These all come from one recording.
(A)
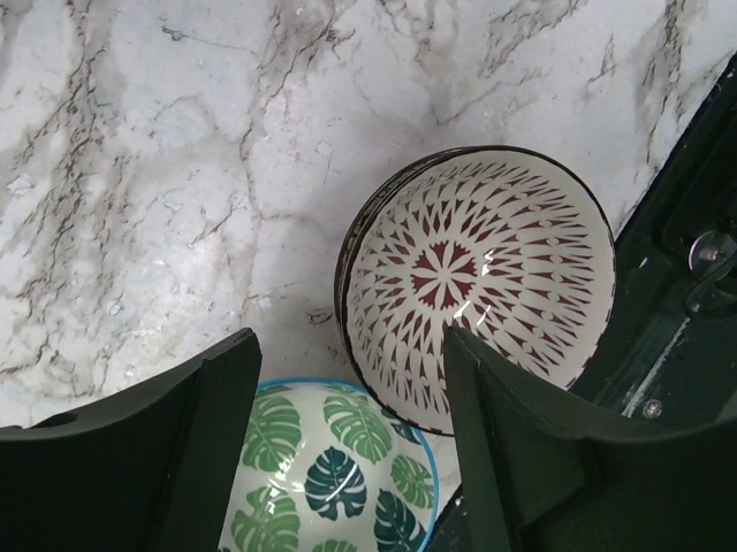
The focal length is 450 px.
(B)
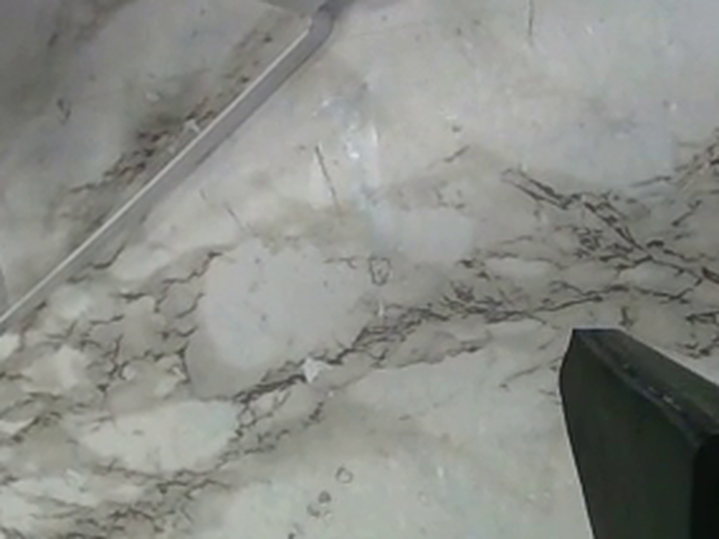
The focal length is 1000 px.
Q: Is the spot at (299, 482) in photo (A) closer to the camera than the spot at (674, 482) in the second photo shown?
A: No.
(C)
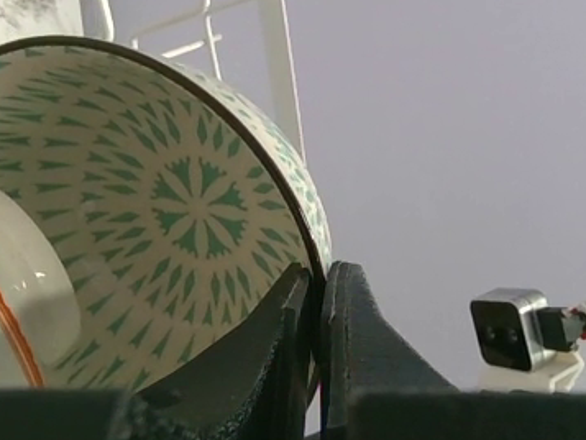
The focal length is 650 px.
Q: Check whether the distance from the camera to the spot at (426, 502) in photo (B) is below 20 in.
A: Yes.
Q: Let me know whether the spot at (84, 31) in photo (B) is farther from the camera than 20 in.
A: No.
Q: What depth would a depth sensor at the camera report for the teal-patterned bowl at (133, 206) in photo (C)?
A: 7.5 in.
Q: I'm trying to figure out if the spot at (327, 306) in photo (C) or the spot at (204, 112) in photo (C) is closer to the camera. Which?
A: The spot at (327, 306) in photo (C).
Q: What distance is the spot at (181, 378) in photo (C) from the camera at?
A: 3.3 in.
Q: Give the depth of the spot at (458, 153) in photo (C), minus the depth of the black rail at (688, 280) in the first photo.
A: 15.2 in.
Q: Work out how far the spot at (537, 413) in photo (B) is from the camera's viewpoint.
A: 11.8 in.
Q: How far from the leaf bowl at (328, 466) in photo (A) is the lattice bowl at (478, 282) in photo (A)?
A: 4.9 in.
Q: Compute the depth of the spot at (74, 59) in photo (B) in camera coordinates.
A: 13.9 in.
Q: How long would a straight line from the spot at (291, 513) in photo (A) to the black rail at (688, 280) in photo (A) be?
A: 10.2 in.
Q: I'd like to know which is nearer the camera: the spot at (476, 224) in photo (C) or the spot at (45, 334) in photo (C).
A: The spot at (45, 334) in photo (C).
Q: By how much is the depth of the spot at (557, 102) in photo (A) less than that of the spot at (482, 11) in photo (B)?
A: 2.0 in.
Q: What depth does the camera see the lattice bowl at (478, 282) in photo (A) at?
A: 8.6 in.
